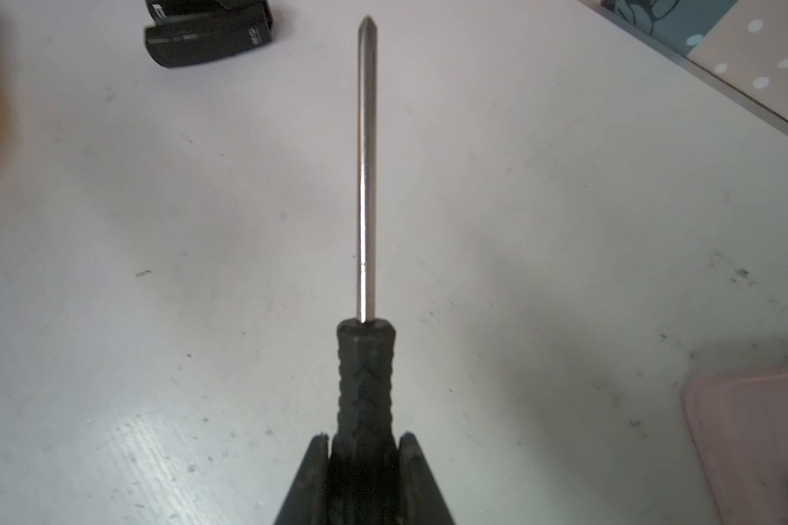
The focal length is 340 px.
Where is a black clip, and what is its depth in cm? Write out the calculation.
Position in the image: (210, 23)
Endpoints: (144, 29), (272, 24)
Apparent size = sqrt((272 - 144)^2 + (29 - 24)^2) = 128 px
Actual size: about 10.2 cm
Depth = focal length * actual size / apparent size = 340 * 10.2 / 128 = 27.1 cm
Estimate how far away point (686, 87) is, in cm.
26.8
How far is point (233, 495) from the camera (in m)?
0.19
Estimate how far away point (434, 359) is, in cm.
21.3
